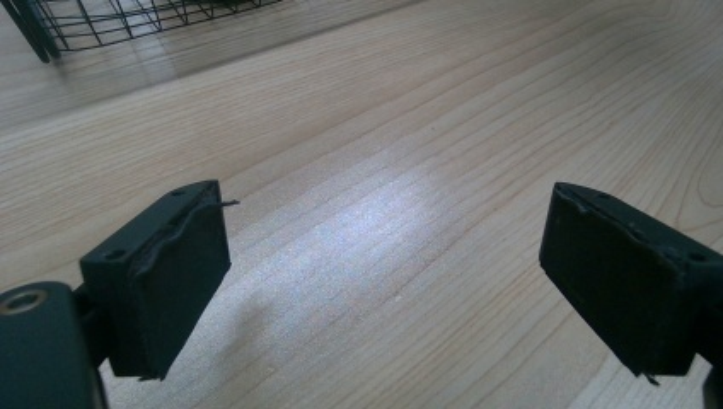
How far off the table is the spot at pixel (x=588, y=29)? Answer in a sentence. It's 0.000 m up.
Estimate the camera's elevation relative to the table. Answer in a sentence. It's 0.132 m up.
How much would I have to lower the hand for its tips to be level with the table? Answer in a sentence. The tips are 0.036 m up.
